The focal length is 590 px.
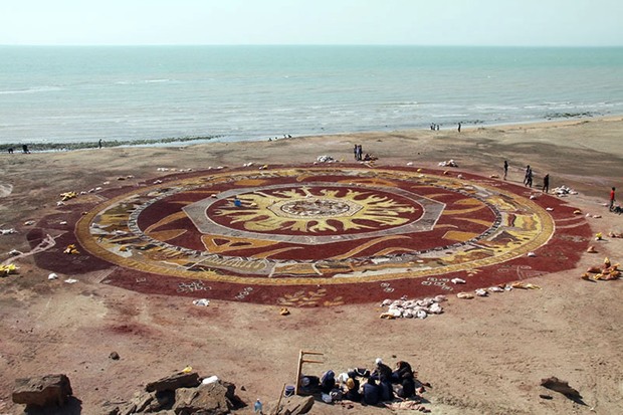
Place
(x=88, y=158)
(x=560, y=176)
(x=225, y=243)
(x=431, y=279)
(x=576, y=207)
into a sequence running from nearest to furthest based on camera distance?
(x=431, y=279) < (x=225, y=243) < (x=576, y=207) < (x=560, y=176) < (x=88, y=158)

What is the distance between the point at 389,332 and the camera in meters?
23.9

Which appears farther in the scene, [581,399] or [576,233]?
[576,233]

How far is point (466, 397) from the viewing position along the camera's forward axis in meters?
19.2

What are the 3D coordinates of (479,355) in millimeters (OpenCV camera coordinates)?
(6236, 5472, 22000)

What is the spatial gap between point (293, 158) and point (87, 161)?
71.4 ft

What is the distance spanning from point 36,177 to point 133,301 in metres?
32.6

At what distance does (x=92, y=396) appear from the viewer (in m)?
19.5

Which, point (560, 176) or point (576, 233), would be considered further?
point (560, 176)

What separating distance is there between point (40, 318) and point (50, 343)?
2755 mm

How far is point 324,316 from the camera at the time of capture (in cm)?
2541

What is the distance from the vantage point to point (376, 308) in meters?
26.0

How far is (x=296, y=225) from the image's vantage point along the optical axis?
3759cm

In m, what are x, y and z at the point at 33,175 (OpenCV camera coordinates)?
(-25.78, -2.98, 55.09)

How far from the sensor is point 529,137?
76625 mm

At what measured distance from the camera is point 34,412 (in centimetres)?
1847

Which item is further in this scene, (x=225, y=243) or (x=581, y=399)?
(x=225, y=243)

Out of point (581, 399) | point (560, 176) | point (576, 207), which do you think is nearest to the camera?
point (581, 399)

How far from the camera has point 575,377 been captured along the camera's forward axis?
2050cm

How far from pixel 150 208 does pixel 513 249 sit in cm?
2439

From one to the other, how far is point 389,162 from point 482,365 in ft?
129

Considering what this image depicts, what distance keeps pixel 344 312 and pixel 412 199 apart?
19.5m

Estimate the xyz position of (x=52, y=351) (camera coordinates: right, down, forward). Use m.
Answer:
(-9.93, 5.52, 22.80)
